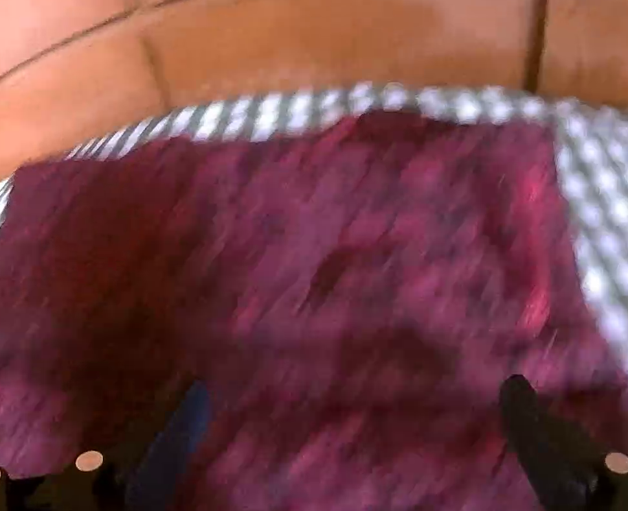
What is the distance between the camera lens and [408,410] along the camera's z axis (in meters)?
0.15

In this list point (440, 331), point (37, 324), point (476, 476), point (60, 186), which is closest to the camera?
point (476, 476)

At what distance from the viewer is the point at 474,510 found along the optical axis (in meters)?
0.12

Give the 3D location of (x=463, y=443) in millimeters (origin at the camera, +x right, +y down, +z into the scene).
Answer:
(59, 74, 137)

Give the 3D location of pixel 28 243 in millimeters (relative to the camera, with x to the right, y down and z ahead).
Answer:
(-203, -11, 229)

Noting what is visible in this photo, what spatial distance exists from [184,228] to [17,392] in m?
0.16

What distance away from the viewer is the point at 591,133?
0.27 metres

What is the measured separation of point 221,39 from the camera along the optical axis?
0.36 meters

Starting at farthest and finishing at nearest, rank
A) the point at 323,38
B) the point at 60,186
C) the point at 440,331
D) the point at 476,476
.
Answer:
1. the point at 323,38
2. the point at 60,186
3. the point at 440,331
4. the point at 476,476

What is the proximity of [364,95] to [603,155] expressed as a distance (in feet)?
0.73

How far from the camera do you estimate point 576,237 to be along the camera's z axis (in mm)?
224

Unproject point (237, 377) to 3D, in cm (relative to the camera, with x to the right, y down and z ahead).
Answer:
(-3.4, 5.3, 16.9)

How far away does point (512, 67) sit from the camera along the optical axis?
1.181ft

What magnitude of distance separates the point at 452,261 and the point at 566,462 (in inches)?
4.63

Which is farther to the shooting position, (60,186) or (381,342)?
(60,186)

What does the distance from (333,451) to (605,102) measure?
1.615ft

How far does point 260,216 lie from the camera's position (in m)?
0.20

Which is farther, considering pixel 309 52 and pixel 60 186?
pixel 309 52

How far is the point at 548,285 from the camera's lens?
0.502ft

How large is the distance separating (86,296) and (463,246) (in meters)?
0.20

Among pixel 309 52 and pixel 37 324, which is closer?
pixel 37 324

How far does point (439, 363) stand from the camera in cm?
15.0

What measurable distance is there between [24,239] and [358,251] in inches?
9.31
